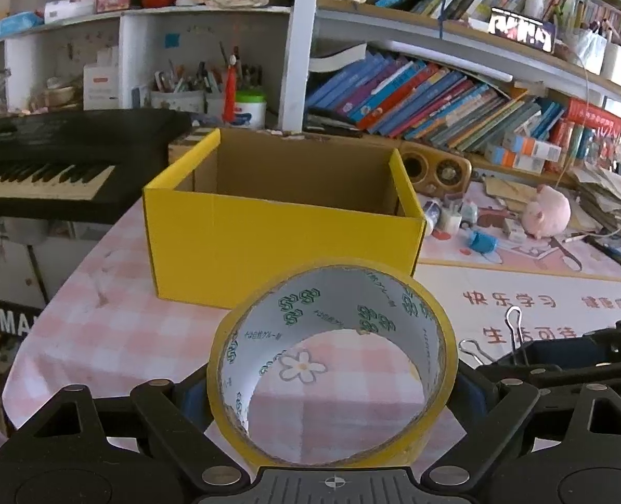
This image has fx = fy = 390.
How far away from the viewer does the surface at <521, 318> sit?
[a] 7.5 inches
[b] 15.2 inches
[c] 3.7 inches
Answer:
[b]
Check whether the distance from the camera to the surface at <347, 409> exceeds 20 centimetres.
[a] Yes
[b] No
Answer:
[a]
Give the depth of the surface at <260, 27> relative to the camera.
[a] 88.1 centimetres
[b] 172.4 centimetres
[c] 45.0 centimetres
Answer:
[a]
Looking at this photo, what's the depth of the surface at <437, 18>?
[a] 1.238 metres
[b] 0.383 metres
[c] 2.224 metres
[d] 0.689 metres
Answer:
[d]
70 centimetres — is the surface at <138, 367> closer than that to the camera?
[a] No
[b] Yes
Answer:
[b]
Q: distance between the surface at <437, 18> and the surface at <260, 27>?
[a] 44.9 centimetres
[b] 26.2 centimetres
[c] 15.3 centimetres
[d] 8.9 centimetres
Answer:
[a]
